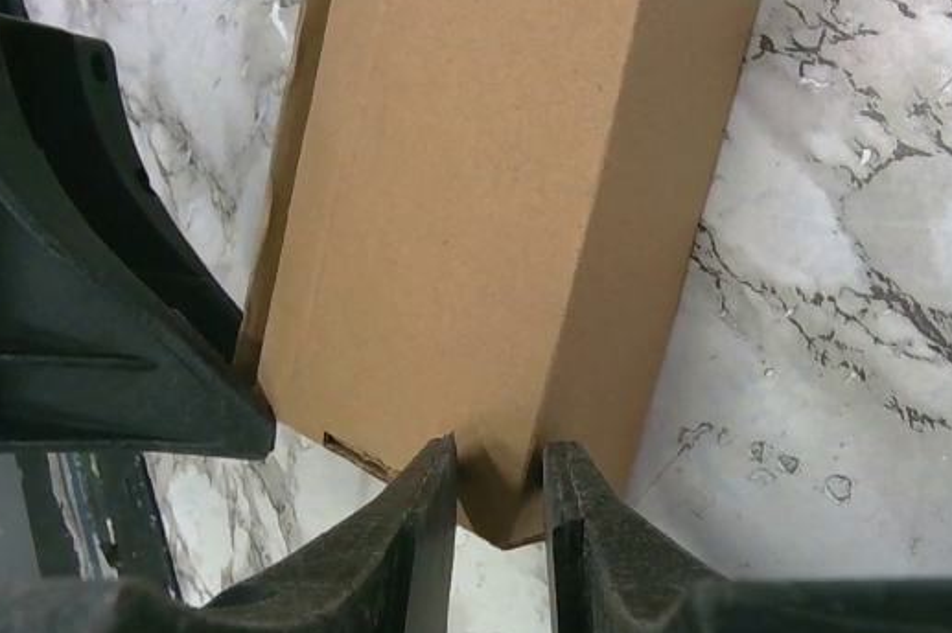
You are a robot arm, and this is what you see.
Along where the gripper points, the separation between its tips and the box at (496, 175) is 43 millimetres.
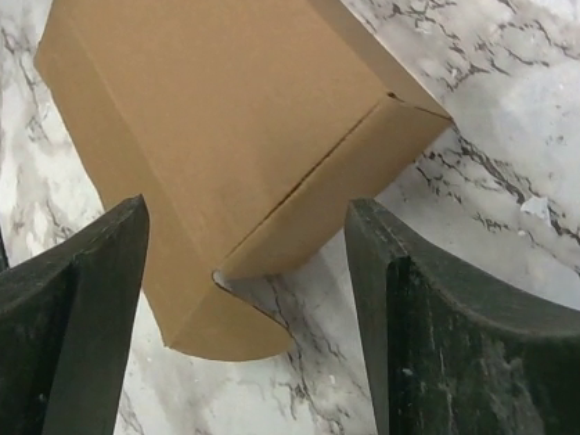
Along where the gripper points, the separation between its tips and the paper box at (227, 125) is 51 millimetres.
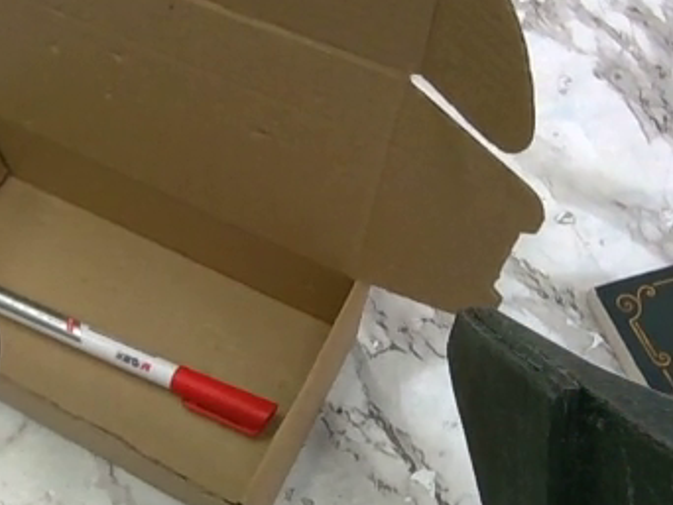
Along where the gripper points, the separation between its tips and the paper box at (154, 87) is 119 millimetres.
